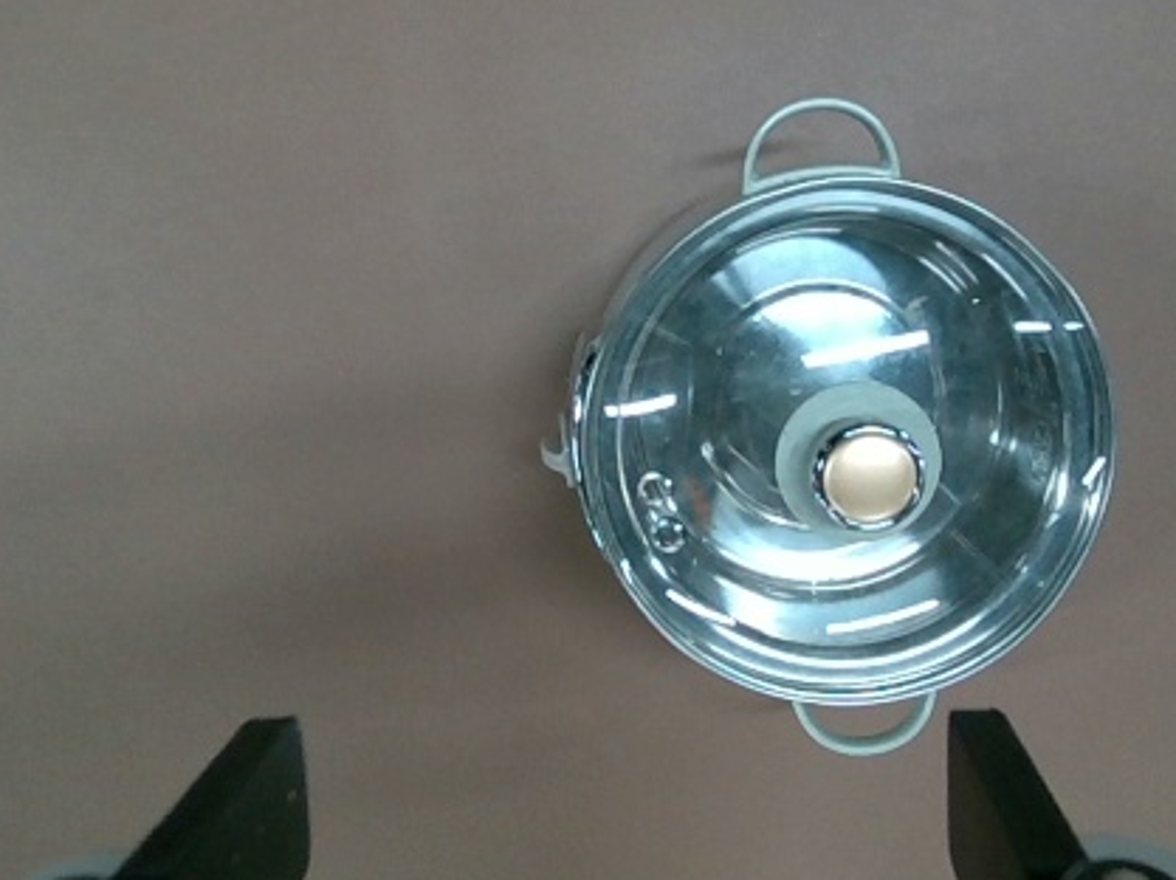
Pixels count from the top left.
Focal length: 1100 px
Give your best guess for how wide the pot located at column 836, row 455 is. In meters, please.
0.254 m
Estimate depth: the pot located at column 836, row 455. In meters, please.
0.445 m
